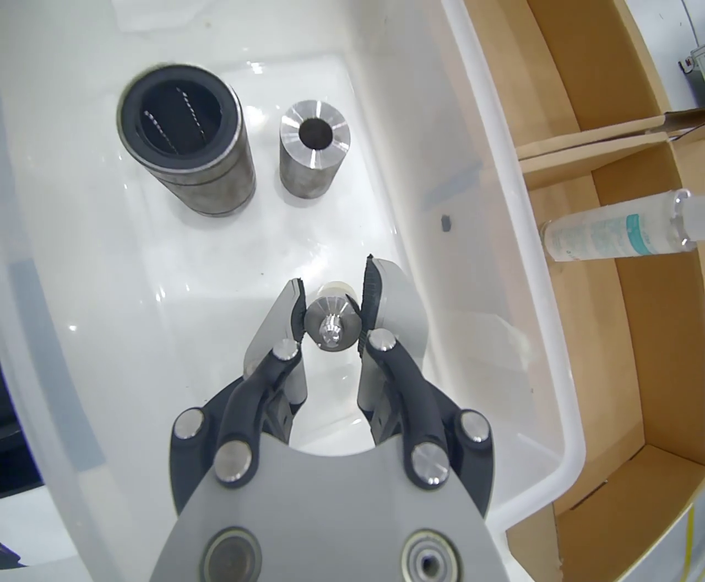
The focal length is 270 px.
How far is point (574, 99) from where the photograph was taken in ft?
0.777

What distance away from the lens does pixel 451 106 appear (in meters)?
0.121

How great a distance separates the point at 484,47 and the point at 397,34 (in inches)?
5.90

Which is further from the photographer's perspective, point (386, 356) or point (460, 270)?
point (460, 270)

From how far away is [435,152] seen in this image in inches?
5.62

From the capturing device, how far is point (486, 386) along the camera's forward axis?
0.160m

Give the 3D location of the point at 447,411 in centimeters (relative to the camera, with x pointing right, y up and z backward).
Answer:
(3.0, -3.8, -7.4)

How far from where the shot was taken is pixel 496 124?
10.8 centimetres

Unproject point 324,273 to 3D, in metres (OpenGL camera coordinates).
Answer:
(-0.014, 0.004, -0.192)

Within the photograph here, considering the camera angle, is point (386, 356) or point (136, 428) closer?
point (386, 356)

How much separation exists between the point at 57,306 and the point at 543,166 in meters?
0.309

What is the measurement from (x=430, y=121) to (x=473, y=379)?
0.159 meters

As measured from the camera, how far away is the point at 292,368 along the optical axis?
0.278 ft

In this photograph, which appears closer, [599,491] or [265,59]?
[265,59]

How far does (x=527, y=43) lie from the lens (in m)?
0.234

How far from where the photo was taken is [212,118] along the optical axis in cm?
12.4

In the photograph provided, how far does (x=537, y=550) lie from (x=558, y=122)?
15.83 inches

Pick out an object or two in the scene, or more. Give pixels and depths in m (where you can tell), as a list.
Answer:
- small metal stud (330, 330)
- clear plastic bin (495, 182)
- smaller steel sleeve (314, 149): 0.152 m
- large black-lined bearing cylinder (187, 160): 0.109 m
